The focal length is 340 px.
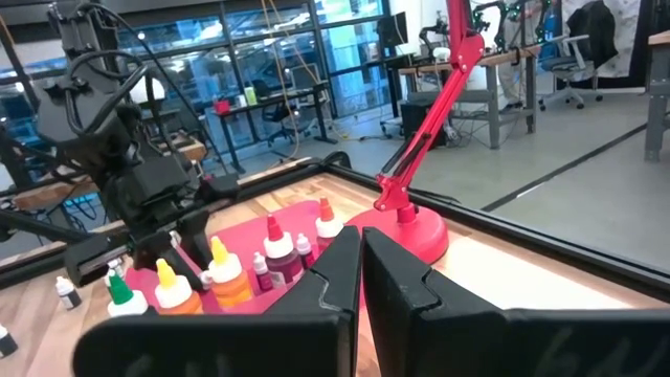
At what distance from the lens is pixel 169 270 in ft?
0.982

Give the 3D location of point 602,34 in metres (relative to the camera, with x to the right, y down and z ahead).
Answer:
(2.797, -1.600, 3.521)

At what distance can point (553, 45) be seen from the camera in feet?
12.190

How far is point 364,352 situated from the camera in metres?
0.315

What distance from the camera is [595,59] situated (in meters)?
3.611

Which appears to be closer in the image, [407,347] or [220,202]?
[407,347]

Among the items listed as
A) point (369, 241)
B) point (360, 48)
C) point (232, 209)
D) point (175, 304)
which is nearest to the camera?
point (369, 241)

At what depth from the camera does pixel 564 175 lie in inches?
91.34

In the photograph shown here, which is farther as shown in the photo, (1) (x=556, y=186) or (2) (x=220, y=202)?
(1) (x=556, y=186)

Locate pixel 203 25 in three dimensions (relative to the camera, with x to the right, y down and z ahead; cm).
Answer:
(-146.9, -182.0, 381.2)

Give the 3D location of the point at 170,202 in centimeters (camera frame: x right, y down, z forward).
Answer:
(-17.5, 1.6, 36.2)

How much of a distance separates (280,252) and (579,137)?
336.5 cm

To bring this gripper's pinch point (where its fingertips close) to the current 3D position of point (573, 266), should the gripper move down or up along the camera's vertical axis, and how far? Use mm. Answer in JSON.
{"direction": "down", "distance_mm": 66}

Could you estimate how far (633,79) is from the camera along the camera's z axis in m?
3.618

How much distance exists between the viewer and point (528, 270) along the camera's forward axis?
37.1 cm

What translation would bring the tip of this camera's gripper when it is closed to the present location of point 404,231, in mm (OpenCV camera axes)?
(81, 39, 334)

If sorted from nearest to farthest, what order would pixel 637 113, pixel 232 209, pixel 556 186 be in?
pixel 232 209 < pixel 556 186 < pixel 637 113

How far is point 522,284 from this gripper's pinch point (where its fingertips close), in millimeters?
315

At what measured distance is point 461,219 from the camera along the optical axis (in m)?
0.493

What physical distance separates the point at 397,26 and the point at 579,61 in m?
1.975

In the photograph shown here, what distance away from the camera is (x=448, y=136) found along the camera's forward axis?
11.551 feet

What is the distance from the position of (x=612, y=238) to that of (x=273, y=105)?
3363mm

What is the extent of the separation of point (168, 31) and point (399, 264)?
4.429 meters

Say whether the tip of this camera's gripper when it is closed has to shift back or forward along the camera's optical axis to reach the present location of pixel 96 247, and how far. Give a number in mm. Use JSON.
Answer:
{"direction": "forward", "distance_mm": 206}

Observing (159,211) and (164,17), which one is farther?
(164,17)

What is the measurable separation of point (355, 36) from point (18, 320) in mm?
4547
